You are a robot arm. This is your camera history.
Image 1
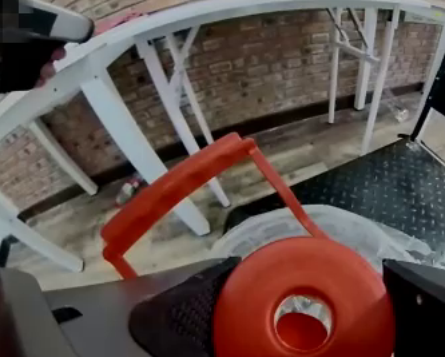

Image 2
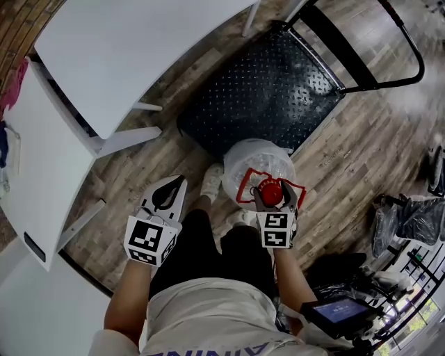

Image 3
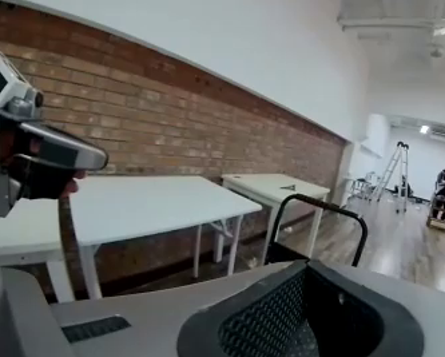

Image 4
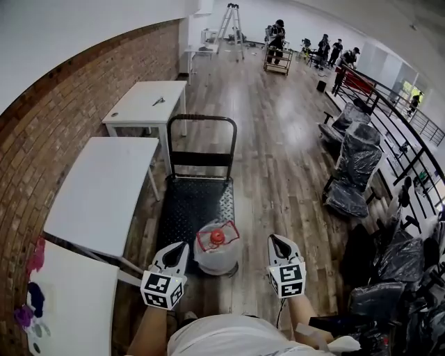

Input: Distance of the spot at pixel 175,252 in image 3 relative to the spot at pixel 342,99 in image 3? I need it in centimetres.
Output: 275.3 centimetres.
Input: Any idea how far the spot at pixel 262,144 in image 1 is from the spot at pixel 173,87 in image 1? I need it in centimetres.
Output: 65.5 centimetres.
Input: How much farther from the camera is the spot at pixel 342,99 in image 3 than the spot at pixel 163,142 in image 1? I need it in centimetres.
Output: 115.8 centimetres.
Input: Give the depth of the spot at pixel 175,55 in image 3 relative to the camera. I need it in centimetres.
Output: 102.0 centimetres.
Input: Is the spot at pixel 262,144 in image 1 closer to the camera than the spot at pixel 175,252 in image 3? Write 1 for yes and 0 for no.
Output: 1
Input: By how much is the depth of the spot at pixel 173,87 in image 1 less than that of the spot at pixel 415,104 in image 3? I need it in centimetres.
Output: 163.7 centimetres.
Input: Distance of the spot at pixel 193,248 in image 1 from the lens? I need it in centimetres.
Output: 88.0 centimetres.
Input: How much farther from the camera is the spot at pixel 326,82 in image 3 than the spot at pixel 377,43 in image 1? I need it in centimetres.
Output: 118.2 centimetres.
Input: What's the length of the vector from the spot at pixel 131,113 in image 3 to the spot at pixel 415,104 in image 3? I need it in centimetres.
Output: 399.2 centimetres.
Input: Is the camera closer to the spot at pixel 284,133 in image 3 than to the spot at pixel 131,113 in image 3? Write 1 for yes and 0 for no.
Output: 0
